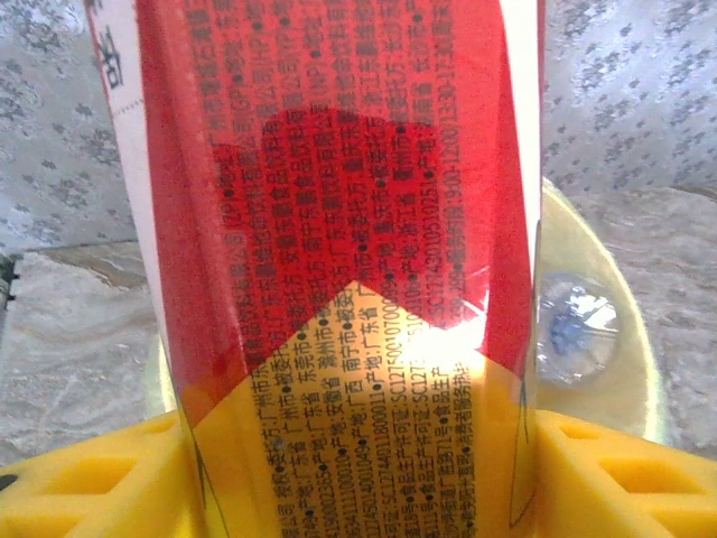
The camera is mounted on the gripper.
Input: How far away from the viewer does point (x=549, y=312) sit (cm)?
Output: Roughly 24.6 centimeters.
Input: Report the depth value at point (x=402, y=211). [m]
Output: Close to 0.057 meters.
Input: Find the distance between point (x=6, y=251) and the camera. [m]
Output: It's roughly 0.540 meters from the lens.
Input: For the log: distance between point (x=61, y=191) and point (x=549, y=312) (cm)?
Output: About 50.0 centimeters apart.
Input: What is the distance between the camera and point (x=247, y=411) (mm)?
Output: Close to 60 millimeters.
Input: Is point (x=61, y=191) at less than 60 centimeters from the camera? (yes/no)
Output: Yes
